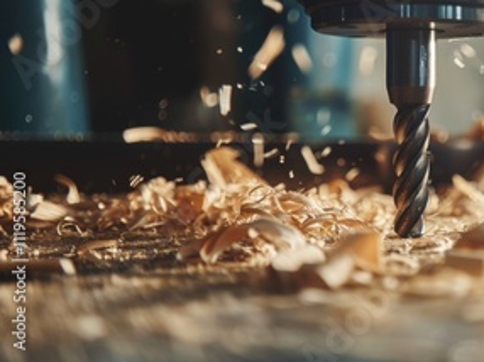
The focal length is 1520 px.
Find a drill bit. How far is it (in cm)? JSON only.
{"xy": [412, 122], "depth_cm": 42.7}
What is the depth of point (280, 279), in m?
0.351
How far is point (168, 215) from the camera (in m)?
0.482
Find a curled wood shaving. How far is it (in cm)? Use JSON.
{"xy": [344, 261], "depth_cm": 35.3}
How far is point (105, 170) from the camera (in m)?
0.594
